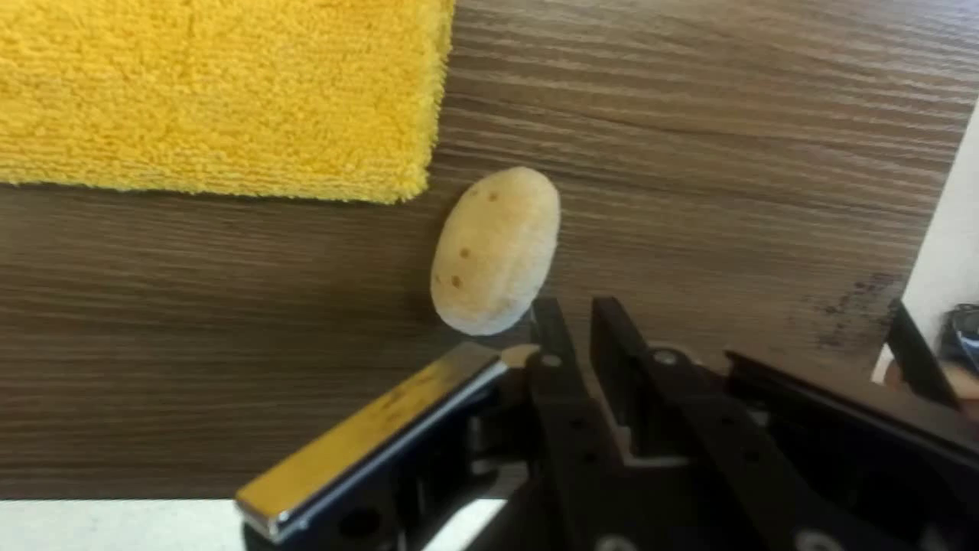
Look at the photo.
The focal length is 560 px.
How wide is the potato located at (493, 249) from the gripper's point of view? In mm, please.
40 millimetres
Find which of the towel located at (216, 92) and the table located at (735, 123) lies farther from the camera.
the table
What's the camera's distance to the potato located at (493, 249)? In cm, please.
18.7 centimetres
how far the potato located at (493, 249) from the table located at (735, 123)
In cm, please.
11.3 centimetres
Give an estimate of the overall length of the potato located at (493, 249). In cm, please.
6.3 centimetres
